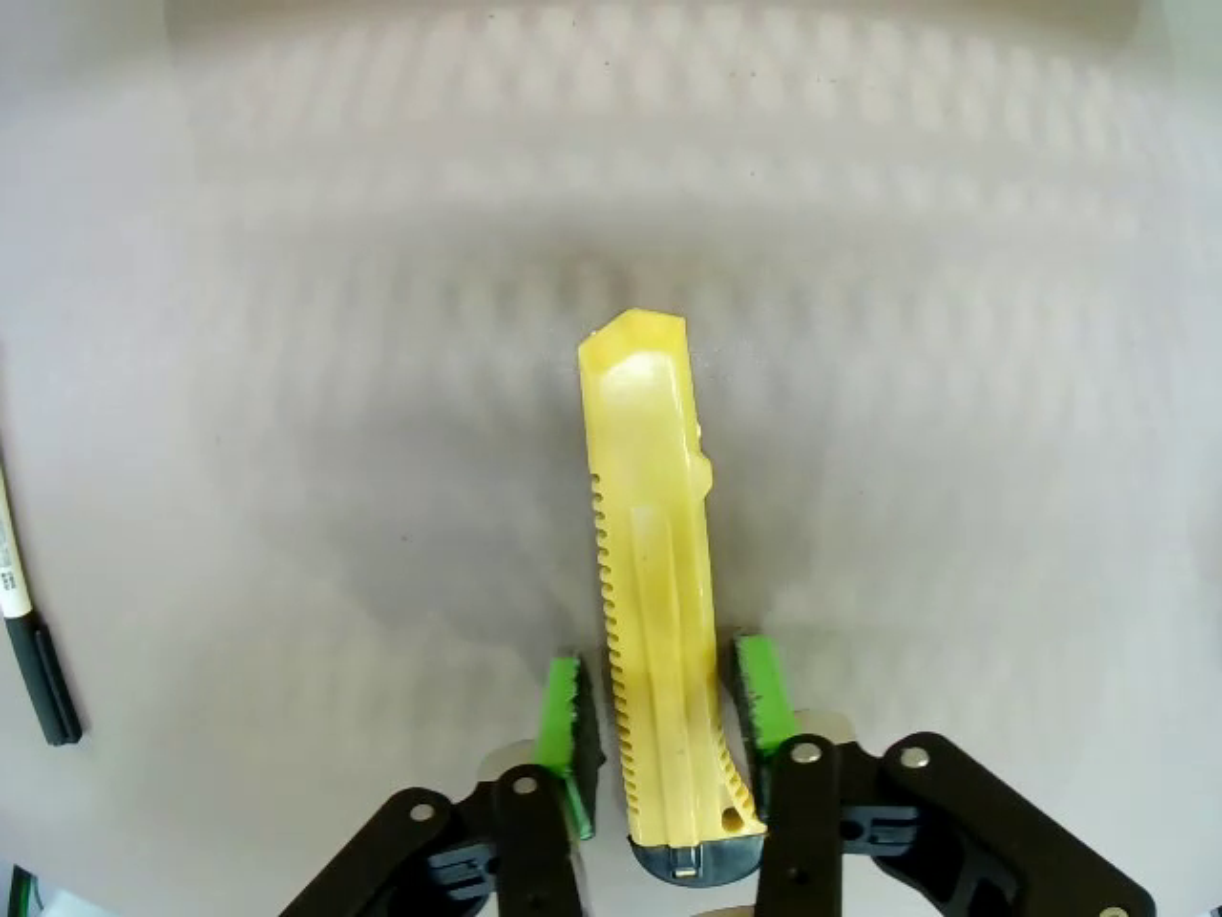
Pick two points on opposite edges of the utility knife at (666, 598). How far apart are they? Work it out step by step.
Actual size ≈ 2.2 cm
Edge pixels: (605, 608), (712, 592)
Size in pixels = √((712 - 605)² + (608 - 592)²) = 108 px
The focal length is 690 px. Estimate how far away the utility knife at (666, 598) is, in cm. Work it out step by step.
Distance = focal length · actual size / size in pixels = 690 · 2.2 / 108 = 14.1 cm
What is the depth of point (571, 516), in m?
0.149
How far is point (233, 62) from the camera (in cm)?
12.7
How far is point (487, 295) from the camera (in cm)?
13.9
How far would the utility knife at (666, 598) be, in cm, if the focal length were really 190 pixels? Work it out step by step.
Distance = focal length · actual size / size in pixels = 190 · 2.2 / 108 = 3.9 cm
